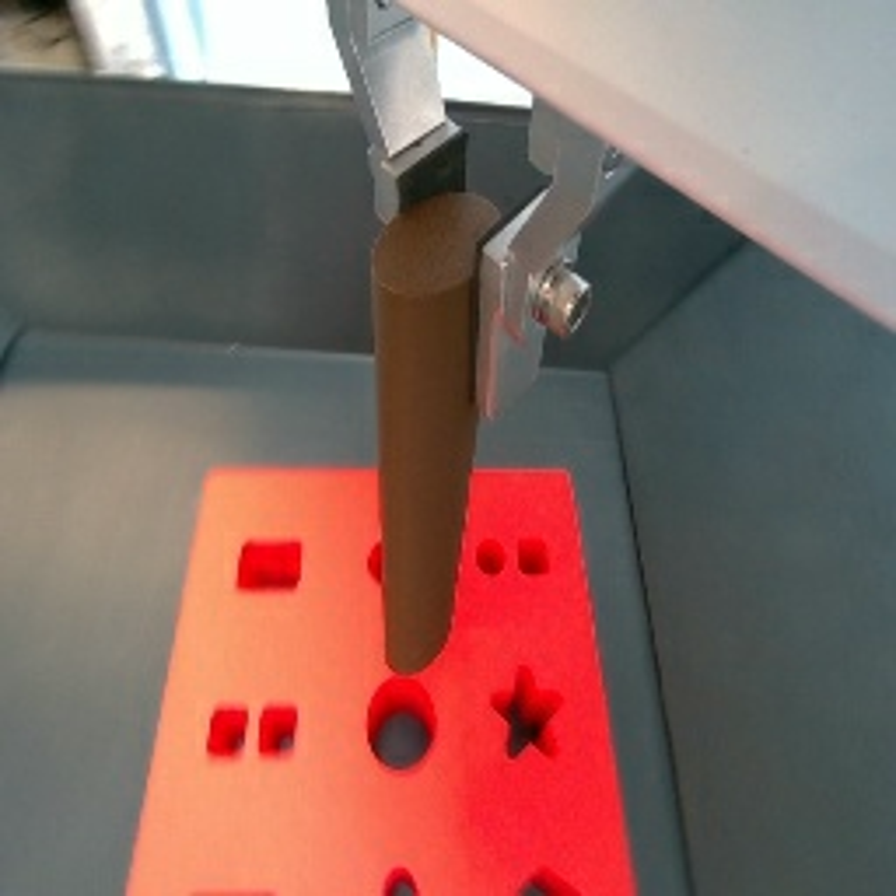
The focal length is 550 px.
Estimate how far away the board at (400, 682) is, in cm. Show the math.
Physical span ≈ 22.6 cm
Edge pixels: (169, 682), (600, 682)
Span in pixels = 600 - 169 = 431 px
Depth = focal length × physical span / span in pixels = 550 × 22.6 / 431 = 28.8 cm
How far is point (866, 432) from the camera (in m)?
0.298
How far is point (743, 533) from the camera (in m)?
0.330
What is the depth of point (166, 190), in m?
0.382
